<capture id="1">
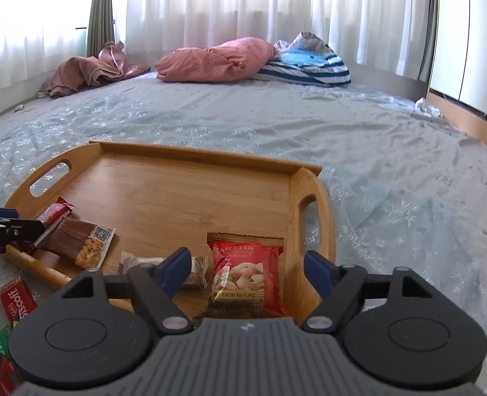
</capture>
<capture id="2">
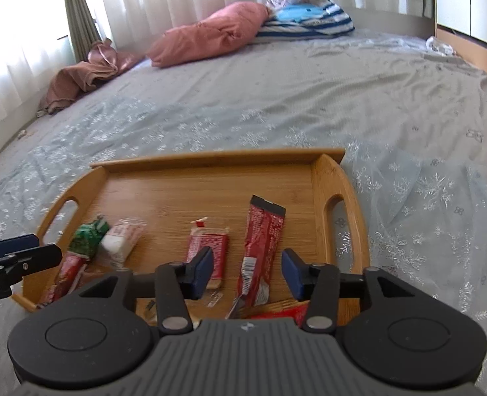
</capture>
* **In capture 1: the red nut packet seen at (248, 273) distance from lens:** 15.1 centimeters
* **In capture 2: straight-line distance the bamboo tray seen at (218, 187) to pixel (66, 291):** 21.1 centimeters
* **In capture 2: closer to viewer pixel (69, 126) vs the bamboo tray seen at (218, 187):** the bamboo tray seen at (218, 187)
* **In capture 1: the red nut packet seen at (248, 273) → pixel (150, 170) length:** 23.2 centimeters
